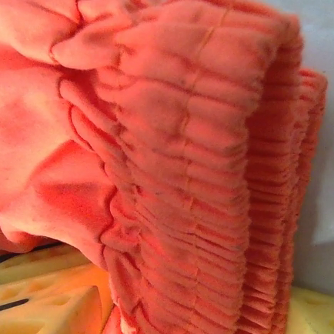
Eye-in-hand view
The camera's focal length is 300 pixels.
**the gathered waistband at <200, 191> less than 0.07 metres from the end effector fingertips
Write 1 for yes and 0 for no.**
1

